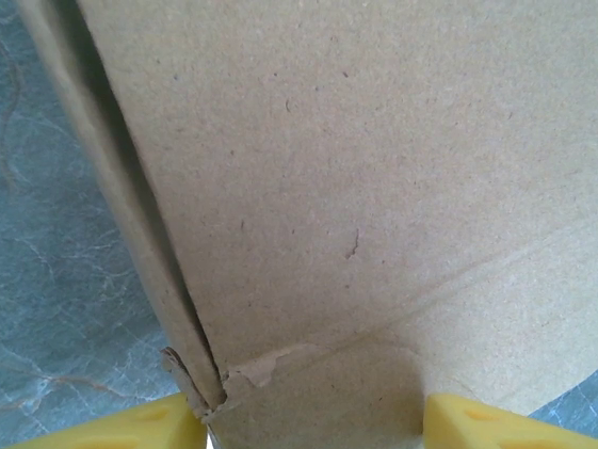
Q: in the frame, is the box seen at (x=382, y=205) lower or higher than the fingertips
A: higher
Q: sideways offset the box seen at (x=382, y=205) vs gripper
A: 0.012 metres to the right
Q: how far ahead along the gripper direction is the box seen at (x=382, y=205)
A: 0.006 metres
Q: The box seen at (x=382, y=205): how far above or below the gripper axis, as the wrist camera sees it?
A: 0.046 metres up
